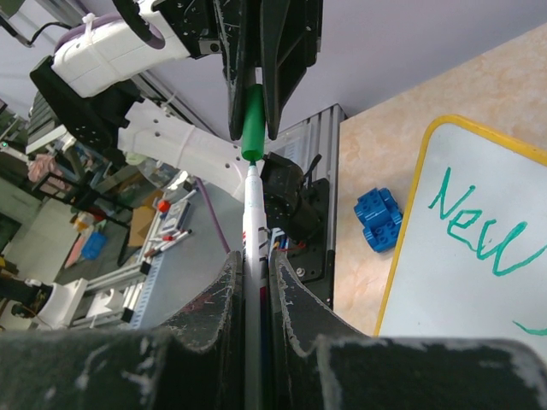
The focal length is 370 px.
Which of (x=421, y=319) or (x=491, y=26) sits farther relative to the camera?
(x=491, y=26)

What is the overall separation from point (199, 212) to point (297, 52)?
71.9 cm

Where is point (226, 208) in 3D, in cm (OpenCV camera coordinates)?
(-10.7, 0.9, 83.5)

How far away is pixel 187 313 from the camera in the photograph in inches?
3.20

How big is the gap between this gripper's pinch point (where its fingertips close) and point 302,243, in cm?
45.9

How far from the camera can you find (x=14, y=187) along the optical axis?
14.577 ft

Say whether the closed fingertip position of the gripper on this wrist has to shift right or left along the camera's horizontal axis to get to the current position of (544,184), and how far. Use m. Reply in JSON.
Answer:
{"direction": "right", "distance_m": 0.150}

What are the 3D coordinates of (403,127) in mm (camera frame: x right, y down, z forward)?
(219, -130, 621)

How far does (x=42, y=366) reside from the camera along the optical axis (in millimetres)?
31

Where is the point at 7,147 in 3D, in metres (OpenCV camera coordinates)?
(-2.259, -0.489, 3.085)

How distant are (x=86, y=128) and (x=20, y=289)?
71.3 centimetres

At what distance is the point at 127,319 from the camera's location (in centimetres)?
82.0

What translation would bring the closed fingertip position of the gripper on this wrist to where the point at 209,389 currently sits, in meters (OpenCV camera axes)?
(-0.003, 0.003, -0.101)

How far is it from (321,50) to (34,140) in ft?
2.390

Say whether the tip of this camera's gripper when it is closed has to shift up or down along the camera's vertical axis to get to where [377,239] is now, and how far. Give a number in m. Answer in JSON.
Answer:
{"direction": "down", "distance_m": 0.025}

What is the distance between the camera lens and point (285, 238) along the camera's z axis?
65.0 cm

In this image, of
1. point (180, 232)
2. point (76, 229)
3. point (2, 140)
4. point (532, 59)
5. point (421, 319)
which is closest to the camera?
point (421, 319)

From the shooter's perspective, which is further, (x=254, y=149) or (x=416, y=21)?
(x=416, y=21)

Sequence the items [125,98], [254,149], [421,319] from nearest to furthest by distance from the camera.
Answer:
[254,149]
[421,319]
[125,98]

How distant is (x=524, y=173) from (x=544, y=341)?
9.5 cm

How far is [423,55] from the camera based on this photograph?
2.223ft

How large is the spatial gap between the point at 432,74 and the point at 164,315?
2.318 feet

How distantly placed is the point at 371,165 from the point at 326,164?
98 millimetres

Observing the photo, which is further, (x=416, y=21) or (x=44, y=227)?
(x=44, y=227)

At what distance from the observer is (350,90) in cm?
75.8

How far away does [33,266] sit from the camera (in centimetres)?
414.8

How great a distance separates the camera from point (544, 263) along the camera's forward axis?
7.93 inches
